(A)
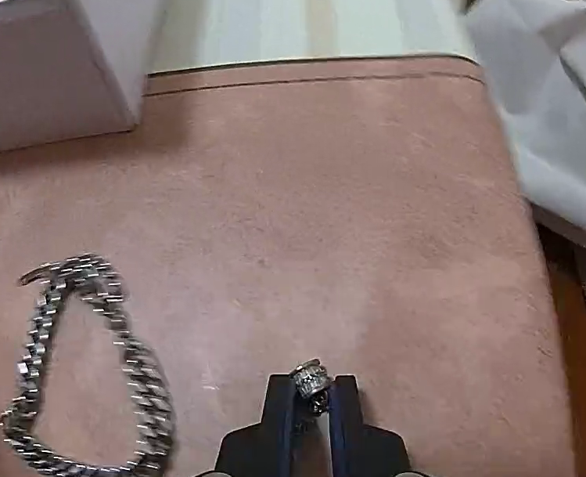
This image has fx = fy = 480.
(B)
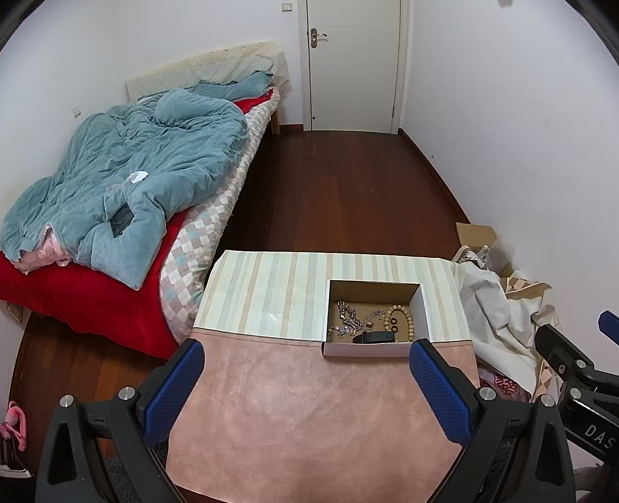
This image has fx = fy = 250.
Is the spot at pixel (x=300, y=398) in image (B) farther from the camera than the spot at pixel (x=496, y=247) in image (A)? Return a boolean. true
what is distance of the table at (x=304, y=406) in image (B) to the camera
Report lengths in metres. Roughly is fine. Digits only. 0.36
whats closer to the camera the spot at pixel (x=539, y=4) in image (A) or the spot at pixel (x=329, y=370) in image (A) spot at pixel (x=329, y=370) in image (A)
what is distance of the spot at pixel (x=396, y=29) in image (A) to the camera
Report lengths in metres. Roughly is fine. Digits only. 0.19
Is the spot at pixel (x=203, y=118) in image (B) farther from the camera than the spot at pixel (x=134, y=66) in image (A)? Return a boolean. true
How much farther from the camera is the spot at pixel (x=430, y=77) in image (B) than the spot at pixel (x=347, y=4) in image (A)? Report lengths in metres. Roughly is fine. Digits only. 1.18
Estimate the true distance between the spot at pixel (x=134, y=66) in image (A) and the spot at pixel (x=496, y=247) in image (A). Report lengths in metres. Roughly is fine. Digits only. 0.14
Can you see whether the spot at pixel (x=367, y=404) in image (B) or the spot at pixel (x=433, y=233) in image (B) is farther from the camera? spot at pixel (x=433, y=233) in image (B)
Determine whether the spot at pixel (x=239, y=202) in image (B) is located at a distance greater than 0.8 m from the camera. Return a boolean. true
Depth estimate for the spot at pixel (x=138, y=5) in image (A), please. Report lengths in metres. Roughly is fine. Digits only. 0.17
